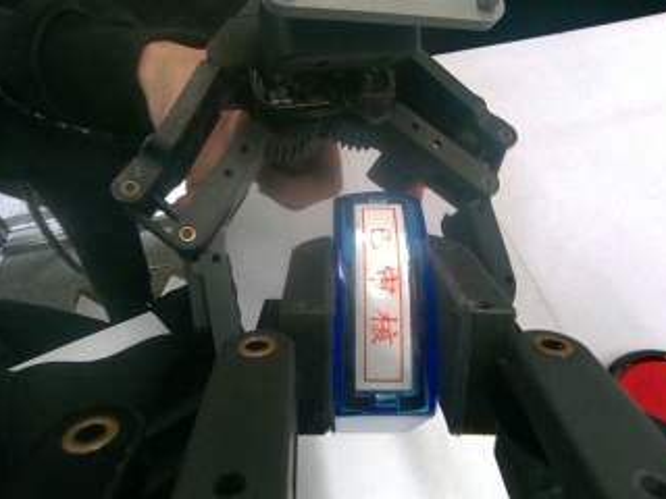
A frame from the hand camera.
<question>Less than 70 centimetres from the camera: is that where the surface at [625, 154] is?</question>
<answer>Yep</answer>
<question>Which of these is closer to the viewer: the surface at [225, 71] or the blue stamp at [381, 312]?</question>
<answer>That would be the blue stamp at [381, 312].</answer>
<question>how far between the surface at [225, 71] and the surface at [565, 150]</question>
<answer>I get 31.1 centimetres.</answer>
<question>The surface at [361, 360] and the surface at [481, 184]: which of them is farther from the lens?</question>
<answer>The surface at [481, 184] sits farther back.</answer>
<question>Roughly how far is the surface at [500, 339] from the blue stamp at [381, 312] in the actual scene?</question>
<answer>Roughly 2.3 centimetres in a straight line.</answer>
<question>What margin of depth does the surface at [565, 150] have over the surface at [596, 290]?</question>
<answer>Looks like 8.5 centimetres.</answer>
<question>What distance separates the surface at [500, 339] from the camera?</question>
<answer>Approximately 7.5 centimetres.</answer>
